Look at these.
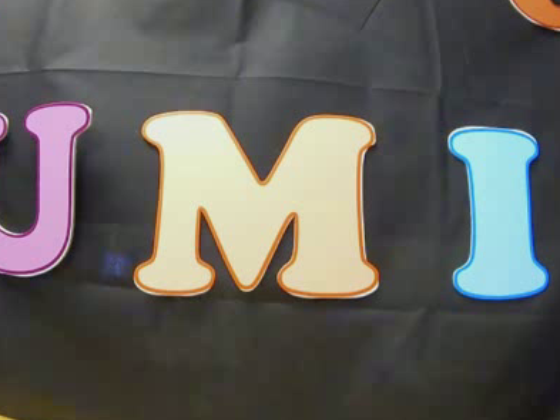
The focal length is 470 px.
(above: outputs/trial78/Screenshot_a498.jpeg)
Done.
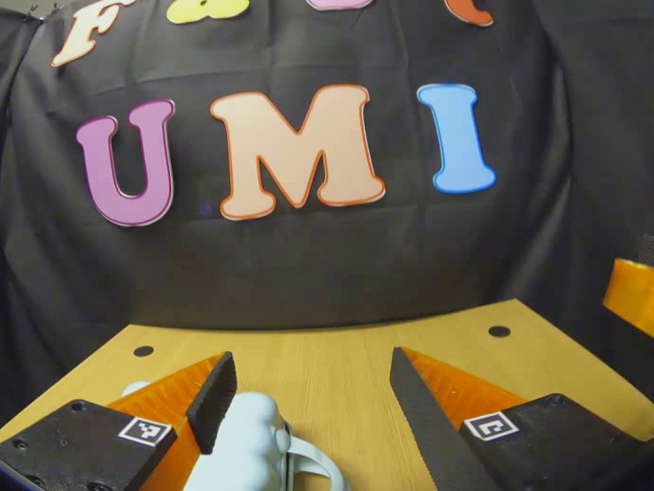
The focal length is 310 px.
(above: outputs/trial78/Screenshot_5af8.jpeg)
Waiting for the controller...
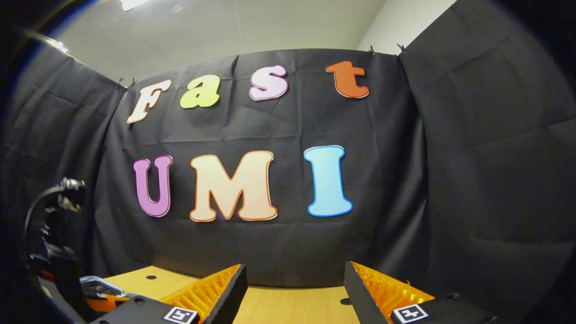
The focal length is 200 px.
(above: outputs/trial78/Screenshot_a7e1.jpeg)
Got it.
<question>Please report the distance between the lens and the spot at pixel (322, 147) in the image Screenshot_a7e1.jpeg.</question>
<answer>about 0.804 meters</answer>
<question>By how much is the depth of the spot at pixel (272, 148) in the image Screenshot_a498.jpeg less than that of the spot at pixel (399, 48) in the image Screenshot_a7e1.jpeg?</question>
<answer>0.347 meters</answer>
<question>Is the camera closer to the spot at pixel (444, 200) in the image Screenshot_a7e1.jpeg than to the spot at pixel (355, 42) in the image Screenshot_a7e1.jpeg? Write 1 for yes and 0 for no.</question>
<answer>1</answer>
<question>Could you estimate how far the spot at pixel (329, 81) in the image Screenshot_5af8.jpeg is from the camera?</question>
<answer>about 0.554 meters</answer>
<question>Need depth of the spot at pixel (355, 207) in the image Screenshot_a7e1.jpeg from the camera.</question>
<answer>about 0.711 meters</answer>
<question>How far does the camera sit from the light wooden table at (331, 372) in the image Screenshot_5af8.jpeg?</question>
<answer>about 0.522 meters</answer>
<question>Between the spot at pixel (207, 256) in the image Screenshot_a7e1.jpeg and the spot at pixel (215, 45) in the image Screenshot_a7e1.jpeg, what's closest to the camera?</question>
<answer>the spot at pixel (207, 256) in the image Screenshot_a7e1.jpeg</answer>
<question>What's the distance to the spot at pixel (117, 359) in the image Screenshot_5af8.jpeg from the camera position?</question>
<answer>about 0.530 meters</answer>
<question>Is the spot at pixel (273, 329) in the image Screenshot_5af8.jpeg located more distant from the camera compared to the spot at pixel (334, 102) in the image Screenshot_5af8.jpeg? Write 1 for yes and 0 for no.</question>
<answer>1</answer>
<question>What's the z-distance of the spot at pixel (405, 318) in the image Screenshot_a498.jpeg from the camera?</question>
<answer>about 0.658 meters</answer>
